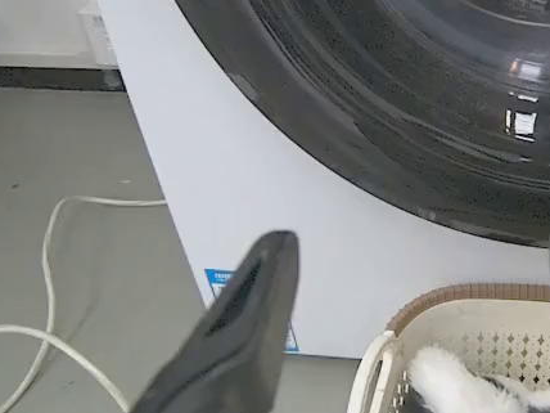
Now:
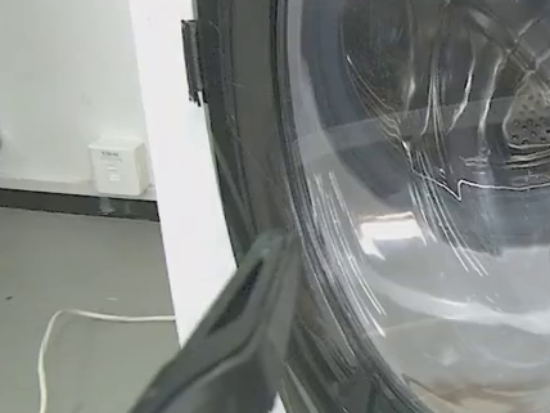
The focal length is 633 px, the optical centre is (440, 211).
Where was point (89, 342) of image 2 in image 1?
[101, 231]
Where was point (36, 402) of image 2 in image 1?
[44, 301]
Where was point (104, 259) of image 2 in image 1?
[113, 138]
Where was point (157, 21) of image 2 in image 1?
out of view
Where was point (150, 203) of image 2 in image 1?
hidden
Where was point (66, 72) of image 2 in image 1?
out of view
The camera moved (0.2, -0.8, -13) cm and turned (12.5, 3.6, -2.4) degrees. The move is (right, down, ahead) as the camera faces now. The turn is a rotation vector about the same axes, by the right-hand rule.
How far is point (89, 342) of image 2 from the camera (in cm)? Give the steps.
In image 1: (101, 231)
Lens distortion: small
With the camera's turn undone = (101, 231) rotated by (-12.5, -3.6, 2.4) degrees = (33, 360)
Disparity in x = 33 − 89 = -56 px
Pixels from centre = 33 − 440 = -407 px
Depth = (focal length × move right − pixels from centre × move ahead) ÷ disparity = (633 × 0.2 − (-407) × (-13)) ÷ (-56) = (126.6 − 5291) ÷ (-56) = -5164.4 ÷ (-56) = 92.2 cm
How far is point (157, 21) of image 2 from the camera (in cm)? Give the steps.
In image 1: out of view, so can't triangulate
Depth ≈ 48.1 cm
